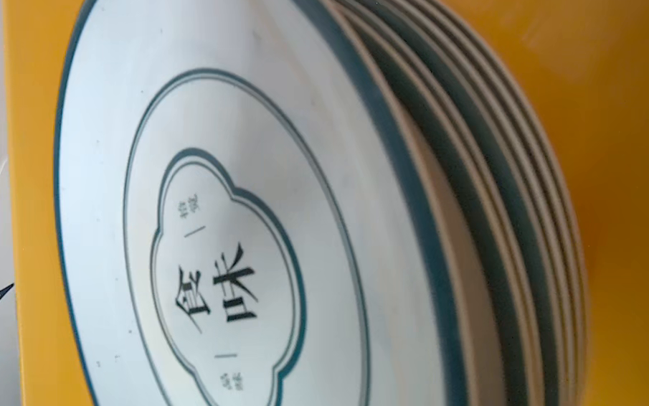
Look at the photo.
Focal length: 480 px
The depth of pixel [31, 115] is 7.2 in.
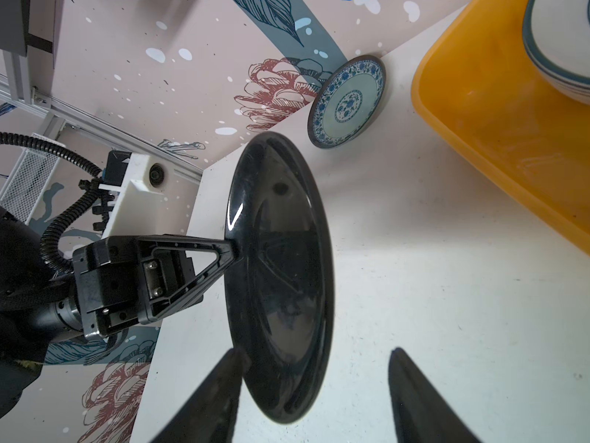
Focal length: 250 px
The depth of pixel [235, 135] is 26.2 in.
